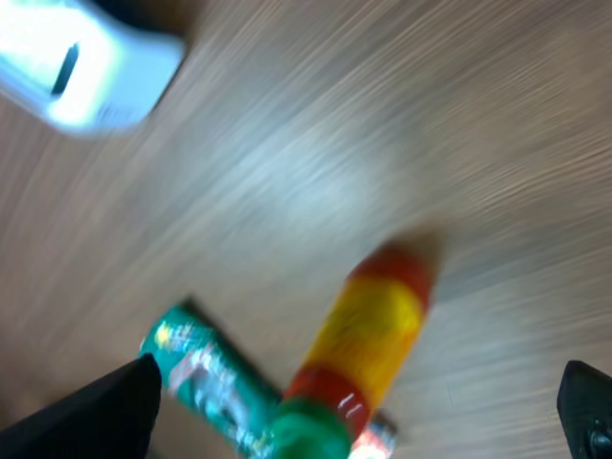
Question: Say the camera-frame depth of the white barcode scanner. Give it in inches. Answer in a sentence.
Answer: The camera sees the white barcode scanner at a depth of 10 in.

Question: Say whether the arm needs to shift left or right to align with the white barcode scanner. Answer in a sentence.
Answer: The lateral correction needed for the white barcode scanner is to the left.

